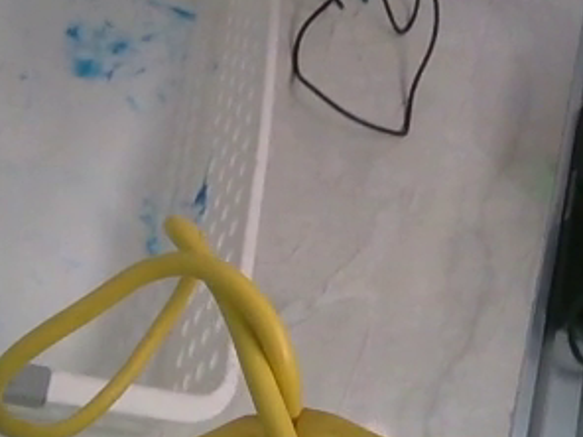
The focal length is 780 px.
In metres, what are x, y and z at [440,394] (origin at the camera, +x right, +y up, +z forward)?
(0.078, -0.092, 0.413)

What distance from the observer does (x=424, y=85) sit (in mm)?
521

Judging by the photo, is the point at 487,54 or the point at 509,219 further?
the point at 487,54

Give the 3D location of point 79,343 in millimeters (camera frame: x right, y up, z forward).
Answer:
(-95, -56, 349)

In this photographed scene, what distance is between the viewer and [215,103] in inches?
16.69

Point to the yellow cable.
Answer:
(247,315)

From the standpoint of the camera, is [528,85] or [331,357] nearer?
[331,357]

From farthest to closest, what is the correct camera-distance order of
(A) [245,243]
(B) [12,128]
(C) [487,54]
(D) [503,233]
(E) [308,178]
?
(C) [487,54] > (D) [503,233] > (E) [308,178] > (B) [12,128] > (A) [245,243]

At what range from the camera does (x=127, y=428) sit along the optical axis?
335 mm

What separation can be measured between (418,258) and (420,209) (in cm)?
3.4

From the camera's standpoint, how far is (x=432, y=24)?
1.817 feet

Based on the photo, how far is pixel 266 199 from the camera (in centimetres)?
42.7

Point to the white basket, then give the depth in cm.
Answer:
[237,71], 40.4 cm

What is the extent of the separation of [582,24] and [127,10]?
0.385 metres

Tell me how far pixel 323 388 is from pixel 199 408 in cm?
12.7

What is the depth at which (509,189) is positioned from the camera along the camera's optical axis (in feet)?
1.656

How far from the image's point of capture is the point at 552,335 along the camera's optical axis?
463 mm

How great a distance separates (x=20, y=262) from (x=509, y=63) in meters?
0.380

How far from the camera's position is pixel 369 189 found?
459mm
